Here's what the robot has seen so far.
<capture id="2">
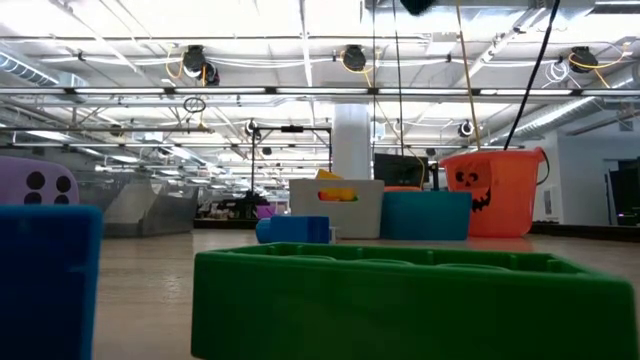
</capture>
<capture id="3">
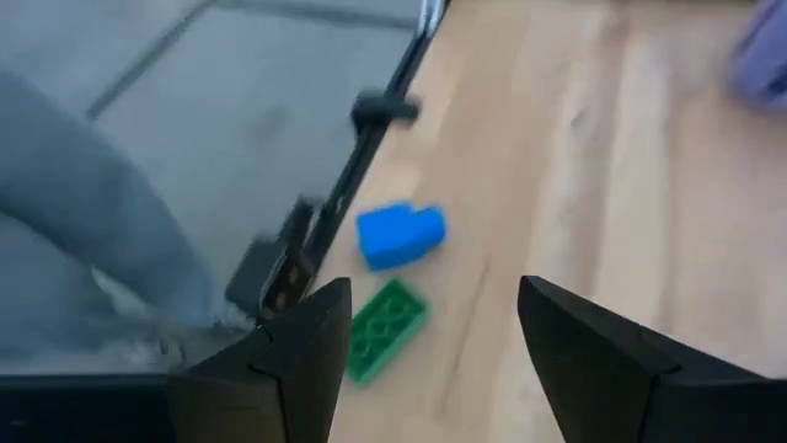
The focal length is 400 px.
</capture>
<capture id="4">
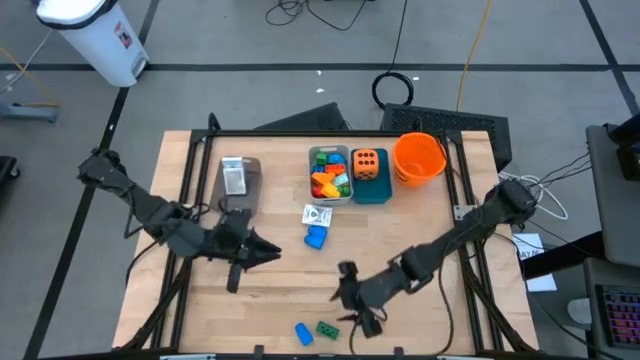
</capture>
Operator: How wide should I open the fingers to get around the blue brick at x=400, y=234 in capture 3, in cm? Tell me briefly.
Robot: Looks like 4.1 centimetres.
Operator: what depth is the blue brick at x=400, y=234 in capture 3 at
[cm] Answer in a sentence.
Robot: It's roughly 26.1 centimetres from the lens.
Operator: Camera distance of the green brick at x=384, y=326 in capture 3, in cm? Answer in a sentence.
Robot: The camera is 24.0 centimetres from the green brick at x=384, y=326 in capture 3.
